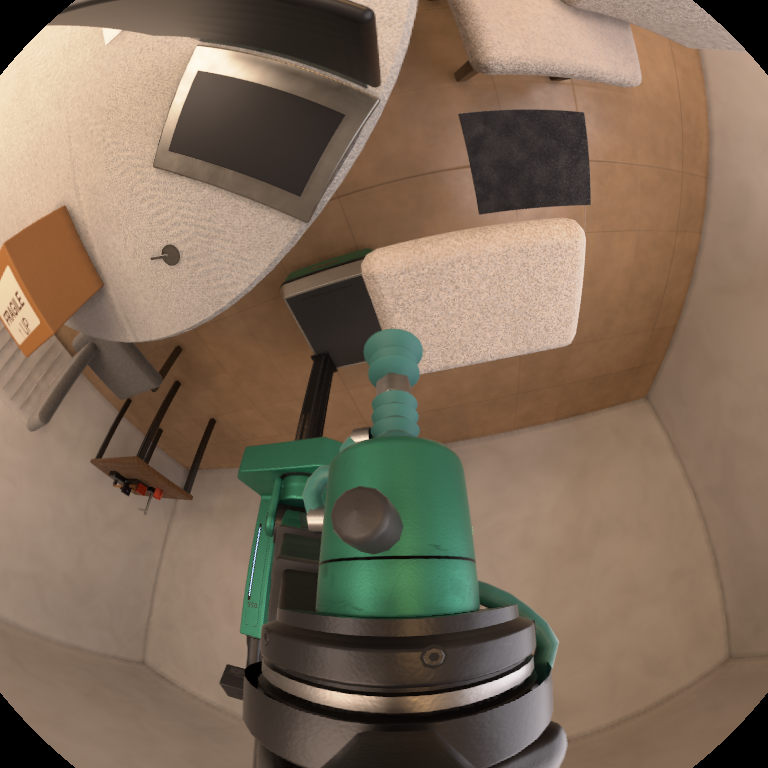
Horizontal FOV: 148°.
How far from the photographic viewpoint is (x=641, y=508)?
1550 mm

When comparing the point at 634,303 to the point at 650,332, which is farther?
the point at 650,332

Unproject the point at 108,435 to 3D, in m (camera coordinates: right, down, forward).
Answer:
(-2.527, 0.472, 1.864)

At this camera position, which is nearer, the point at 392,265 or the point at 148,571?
the point at 392,265

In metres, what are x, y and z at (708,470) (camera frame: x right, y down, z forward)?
(2.498, 0.666, 1.218)

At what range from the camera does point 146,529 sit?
232.0 cm

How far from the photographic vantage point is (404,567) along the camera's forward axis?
0.050 meters

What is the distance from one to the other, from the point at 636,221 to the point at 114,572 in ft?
16.767

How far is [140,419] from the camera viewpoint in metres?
2.442

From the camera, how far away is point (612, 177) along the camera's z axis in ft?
3.028

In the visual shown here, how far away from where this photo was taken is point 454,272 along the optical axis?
53.9 centimetres

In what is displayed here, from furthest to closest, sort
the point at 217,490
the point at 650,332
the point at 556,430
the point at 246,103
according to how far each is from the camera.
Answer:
1. the point at 217,490
2. the point at 556,430
3. the point at 650,332
4. the point at 246,103

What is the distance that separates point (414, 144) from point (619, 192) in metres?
1.101

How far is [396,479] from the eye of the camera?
2.50 inches

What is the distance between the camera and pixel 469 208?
3.845ft

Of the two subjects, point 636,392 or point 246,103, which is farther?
point 636,392

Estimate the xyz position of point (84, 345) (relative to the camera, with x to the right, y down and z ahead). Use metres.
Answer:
(-1.755, -0.226, 1.095)

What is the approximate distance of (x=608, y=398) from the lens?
213.6 centimetres

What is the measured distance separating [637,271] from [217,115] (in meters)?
2.128

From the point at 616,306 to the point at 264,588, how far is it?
2300 mm

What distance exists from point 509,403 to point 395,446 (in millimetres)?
2317

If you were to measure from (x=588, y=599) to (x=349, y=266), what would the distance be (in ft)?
8.252

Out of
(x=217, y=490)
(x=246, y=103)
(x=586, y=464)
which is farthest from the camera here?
(x=217, y=490)
